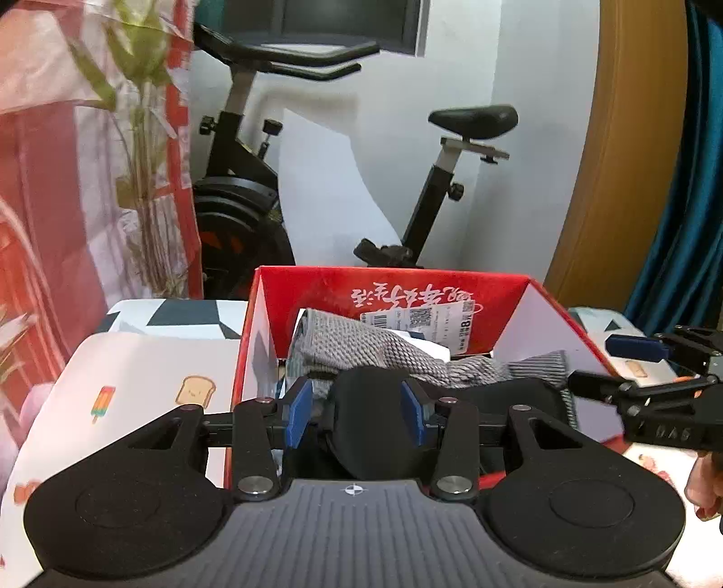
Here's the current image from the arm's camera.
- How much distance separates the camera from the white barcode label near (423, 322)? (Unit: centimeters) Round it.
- 36 cm from the camera.
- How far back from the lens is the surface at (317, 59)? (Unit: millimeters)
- Somewhere near 502 mm.
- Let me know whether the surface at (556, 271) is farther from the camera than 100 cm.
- no
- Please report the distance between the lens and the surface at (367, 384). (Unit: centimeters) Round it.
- Close to 22 cm.
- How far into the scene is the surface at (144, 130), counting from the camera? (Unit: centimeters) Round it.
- The camera is 45 cm from the surface at (144, 130).
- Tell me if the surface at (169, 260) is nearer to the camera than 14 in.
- no
